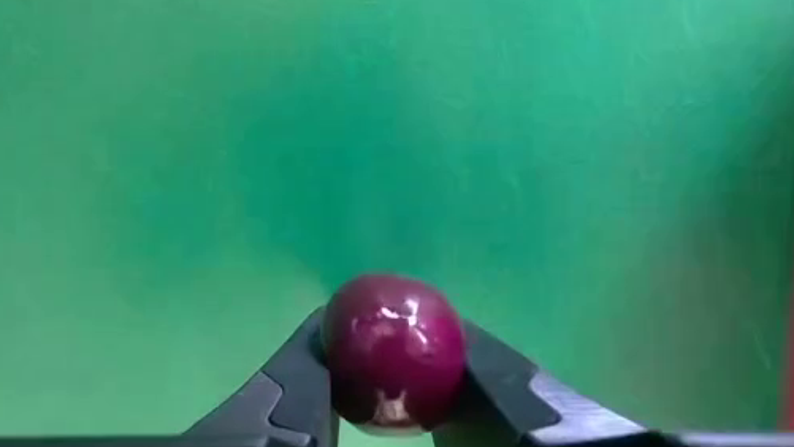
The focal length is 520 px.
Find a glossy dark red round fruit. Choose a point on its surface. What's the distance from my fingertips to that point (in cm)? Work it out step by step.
Where the fingertips would meet: pixel (394, 337), depth ≈ 10.9 cm
Glossy dark red round fruit: pixel (393, 335), depth ≈ 7.5 cm
Ahead = object depth - fingertip depth = 7.5 - 10.9 = -3.4 cm
Right of the fingertips ≈ -0.3 cm
Down from the fingertips ≈ -0.6 cm
Straight-line distance = √(ahead² + right² + down²) = √((-3.4)² + (-0.3)² + (-0.6)²) = 3.5 cm
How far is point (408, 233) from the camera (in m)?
0.122
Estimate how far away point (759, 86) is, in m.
0.115
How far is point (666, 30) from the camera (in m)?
0.111
